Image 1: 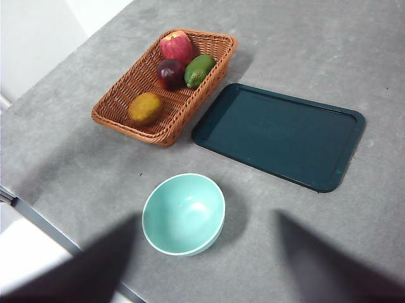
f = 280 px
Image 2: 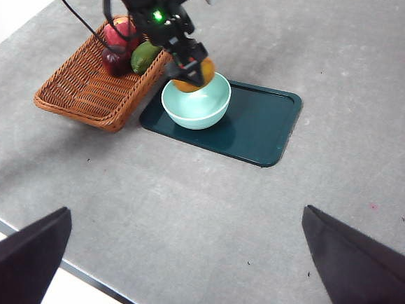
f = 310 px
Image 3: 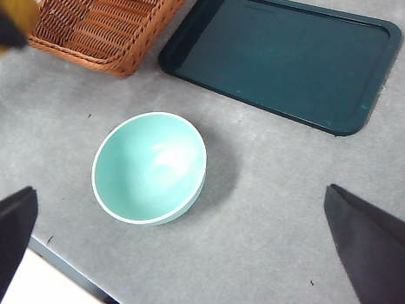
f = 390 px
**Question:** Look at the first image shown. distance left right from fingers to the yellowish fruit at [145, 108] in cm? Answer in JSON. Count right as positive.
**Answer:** {"right_cm": -11.6}

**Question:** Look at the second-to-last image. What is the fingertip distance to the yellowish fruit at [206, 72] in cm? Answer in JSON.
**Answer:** {"result_cm": 39.1}

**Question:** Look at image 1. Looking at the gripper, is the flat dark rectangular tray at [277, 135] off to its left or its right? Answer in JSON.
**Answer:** {"result": "right"}

